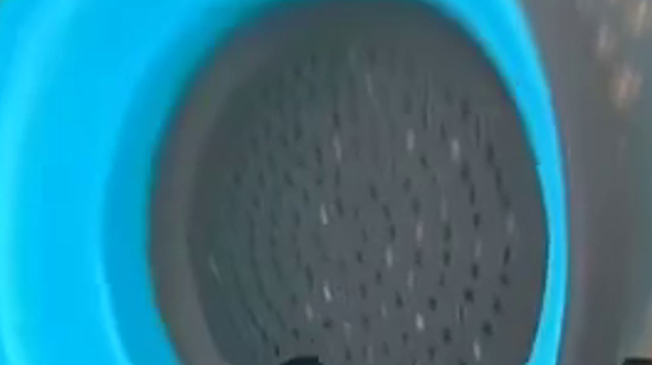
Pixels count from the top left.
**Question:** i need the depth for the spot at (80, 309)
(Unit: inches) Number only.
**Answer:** 9.2

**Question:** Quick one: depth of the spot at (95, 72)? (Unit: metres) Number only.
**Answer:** 0.226

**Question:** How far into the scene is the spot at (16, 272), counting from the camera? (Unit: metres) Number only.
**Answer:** 0.229

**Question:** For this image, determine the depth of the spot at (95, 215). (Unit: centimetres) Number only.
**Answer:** 23.6

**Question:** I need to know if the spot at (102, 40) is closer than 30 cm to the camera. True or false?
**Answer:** true

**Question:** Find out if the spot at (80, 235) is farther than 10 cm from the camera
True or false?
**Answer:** true

